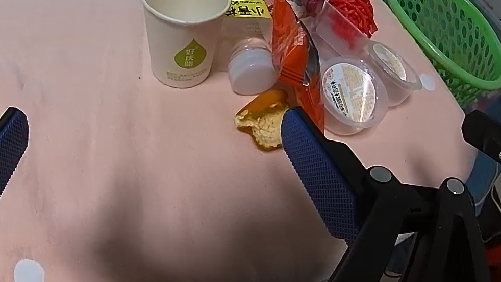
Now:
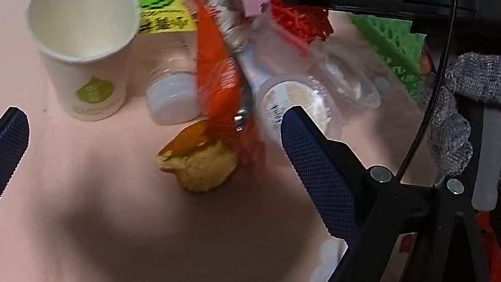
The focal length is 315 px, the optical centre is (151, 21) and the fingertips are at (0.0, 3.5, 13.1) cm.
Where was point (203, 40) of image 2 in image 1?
[278, 20]
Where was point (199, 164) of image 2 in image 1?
[268, 127]
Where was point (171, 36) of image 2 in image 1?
[250, 20]
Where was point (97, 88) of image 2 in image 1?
[194, 52]
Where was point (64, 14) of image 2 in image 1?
out of view
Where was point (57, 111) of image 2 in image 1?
[150, 78]
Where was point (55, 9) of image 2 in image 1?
out of view
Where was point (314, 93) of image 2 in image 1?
[364, 75]
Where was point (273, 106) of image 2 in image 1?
[332, 81]
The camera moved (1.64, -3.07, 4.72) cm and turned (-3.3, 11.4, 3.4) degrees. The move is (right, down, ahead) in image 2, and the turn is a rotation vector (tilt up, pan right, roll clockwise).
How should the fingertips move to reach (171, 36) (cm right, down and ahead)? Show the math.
In image 1: (250, 20)
Lens distortion: small
Corrected for the turn = (250, 20) rotated by (3.3, -11.4, -3.4) degrees = (184, -2)
Shift in y = -2 − 36 = -38 px
Pixels from centre = -2 − 21 = -23 px
Depth = (focal length × move down − pixels from centre × move ahead) ÷ shift = (315 × (-3.07) − (-23) × 4.72) ÷ (-38) = (-967.05 − (-108.56)) ÷ (-38) = -858.49 ÷ (-38) = 22.6 cm
Right of the camera = (x − centre x) × depth ÷ focal length = (171 − 151) × 22.6 ÷ 315 = 1.4 cm
Down from the camera = (y − centre y) × depth ÷ focal length = (36 − 21) × 22.6 ÷ 315 = 1.1 cm
From the fingertips = (right, down, depth) − fingertips = (1.4, 1.1, 22.6) − (0.0, 3.5, 13.1) = (1.4, -2.4, 9.5) cm
Would the fingertips close on that exact spot? no
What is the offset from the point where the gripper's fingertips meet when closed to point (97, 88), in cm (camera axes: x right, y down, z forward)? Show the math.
In image 1: (194, 52)
Lens distortion: small
Corrected for the turn = (194, 52) rotated by (3.3, -11.4, -3.4) degrees = (132, 33)
Shift in y = 33 − 88 = -55 px
Pixels from centre = 33 − 21 = 12 px
Depth = (focal length × move down − pixels from centre × move ahead) ÷ shift = (315 × (-3.07) − 12 × 4.72) ÷ (-55) = (-967.05 − 56.64) ÷ (-55) = -1023.69 ÷ (-55) = 18.6 cm
Right of the camera = (x − centre x) × depth ÷ focal length = (97 − 151) × 18.6 ÷ 315 = -3.2 cm
Down from the camera = (y − centre y) × depth ÷ focal length = (88 − 21) × 18.6 ÷ 315 = 4.0 cm
From the fingertips = (right, down, depth) − fingertips = (-3.2, 4.0, 18.6) − (0.0, 3.5, 13.1) = (-3.2, 0.5, 5.5) cm
Would the fingertips close on that exact spot? no
